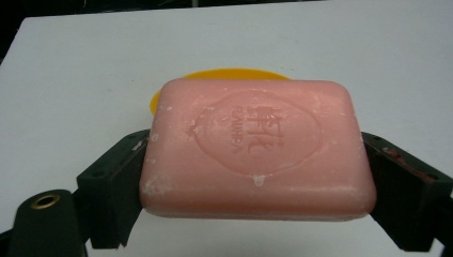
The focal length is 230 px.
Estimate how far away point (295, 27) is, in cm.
36.6
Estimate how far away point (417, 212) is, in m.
0.063
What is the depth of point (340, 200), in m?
0.069
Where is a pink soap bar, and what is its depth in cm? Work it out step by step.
Position in the image: (255, 156)
Endpoints: (148, 148), (365, 151)
Size in pixels = sqrt((365 - 148)^2 + (151 - 148)^2) = 217 px
Physical size ≈ 7.2 cm
Depth = focal length * physical size / size in pixels = 230 * 7.2 / 217 = 7.6 cm
